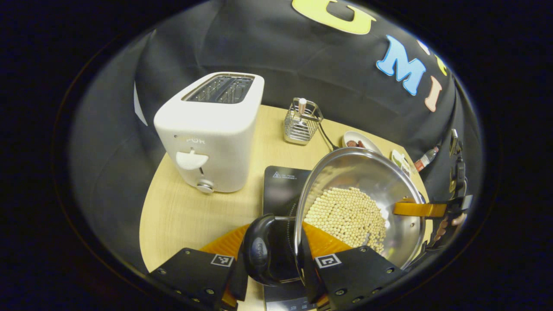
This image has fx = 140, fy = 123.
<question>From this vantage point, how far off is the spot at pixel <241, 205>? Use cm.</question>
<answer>Close to 24.3 cm.</answer>
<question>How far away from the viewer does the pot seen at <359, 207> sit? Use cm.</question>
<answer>Estimated at 21.2 cm.</answer>
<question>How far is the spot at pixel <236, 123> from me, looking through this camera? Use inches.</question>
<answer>Roughly 5.1 in.</answer>
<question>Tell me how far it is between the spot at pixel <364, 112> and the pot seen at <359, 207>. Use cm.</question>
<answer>54.5 cm</answer>
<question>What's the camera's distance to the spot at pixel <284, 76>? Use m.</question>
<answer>It's 0.406 m away.</answer>
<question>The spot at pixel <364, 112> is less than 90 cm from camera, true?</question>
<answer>yes</answer>
